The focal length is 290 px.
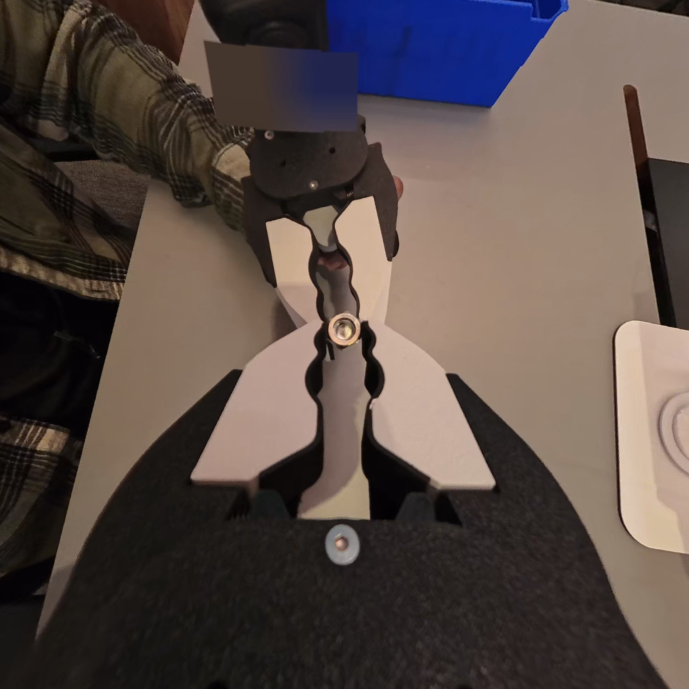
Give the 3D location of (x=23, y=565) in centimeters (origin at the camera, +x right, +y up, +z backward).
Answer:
(-32.7, -22.5, -29.4)

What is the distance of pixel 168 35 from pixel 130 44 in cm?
41.8

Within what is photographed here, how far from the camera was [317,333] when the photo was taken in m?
0.115

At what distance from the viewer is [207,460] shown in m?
0.066

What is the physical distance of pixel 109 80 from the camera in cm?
24.9

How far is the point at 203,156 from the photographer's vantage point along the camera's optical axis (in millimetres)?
253

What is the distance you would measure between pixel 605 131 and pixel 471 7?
0.839 ft

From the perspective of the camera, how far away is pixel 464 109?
36.8cm

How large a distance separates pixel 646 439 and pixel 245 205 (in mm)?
430

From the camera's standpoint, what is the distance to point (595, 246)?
0.343 m

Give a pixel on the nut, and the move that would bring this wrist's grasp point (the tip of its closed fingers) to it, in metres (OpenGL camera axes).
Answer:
(343, 331), offset (0.000, -0.003, 0.000)

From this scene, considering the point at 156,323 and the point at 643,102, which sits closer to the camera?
the point at 156,323

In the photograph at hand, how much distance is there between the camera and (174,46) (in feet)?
1.752

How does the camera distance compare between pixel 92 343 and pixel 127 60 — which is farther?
pixel 92 343

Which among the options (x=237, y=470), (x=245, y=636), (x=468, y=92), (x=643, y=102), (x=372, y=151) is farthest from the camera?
(x=643, y=102)

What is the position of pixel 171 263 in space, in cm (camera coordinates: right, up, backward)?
(-17.7, 8.3, -29.6)

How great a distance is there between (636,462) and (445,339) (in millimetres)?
224

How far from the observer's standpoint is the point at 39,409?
11.44 inches
